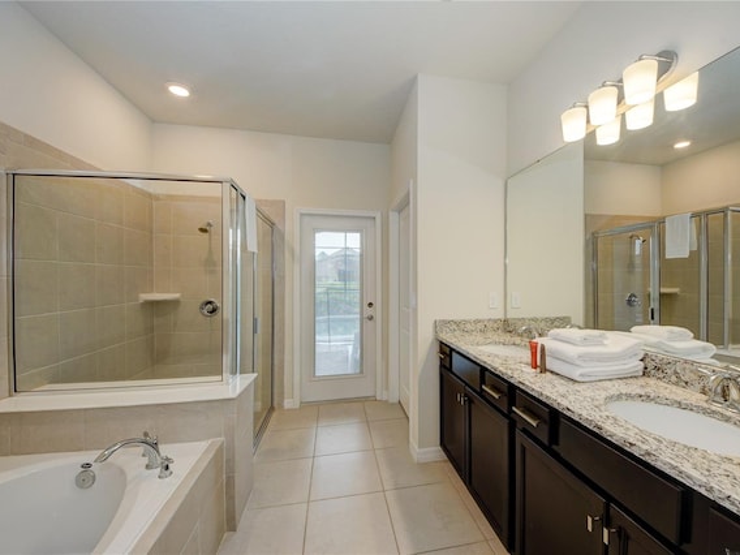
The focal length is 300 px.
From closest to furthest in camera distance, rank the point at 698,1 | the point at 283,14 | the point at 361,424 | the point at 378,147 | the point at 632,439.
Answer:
the point at 632,439 → the point at 698,1 → the point at 283,14 → the point at 361,424 → the point at 378,147

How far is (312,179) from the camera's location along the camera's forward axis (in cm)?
308

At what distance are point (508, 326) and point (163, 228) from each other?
2.98m

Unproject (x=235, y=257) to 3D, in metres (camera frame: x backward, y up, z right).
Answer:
(-1.95, 0.13, -0.85)

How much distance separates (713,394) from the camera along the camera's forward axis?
3.02 ft

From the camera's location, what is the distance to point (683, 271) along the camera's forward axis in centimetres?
110

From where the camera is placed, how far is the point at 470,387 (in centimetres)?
165

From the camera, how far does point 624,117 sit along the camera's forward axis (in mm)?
1370

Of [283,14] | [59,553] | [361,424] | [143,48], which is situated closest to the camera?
[59,553]

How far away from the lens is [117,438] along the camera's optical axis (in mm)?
1546

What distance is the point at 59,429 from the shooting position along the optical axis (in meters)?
1.53

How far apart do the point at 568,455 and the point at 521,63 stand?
2312 millimetres

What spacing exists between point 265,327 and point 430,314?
1.60m

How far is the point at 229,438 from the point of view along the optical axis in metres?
1.61

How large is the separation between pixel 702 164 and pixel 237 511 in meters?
2.66

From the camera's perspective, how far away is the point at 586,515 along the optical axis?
88 centimetres

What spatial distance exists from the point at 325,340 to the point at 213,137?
2276 millimetres

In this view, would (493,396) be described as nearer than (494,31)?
Yes

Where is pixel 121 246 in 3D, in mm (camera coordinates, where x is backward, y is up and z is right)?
(-2410, 236, -1901)

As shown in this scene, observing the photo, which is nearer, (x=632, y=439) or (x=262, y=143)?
(x=632, y=439)

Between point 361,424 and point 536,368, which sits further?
point 361,424

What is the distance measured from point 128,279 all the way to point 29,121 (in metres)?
1.13

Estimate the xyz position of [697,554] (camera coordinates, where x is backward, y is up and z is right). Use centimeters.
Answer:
(-61, -61, 72)
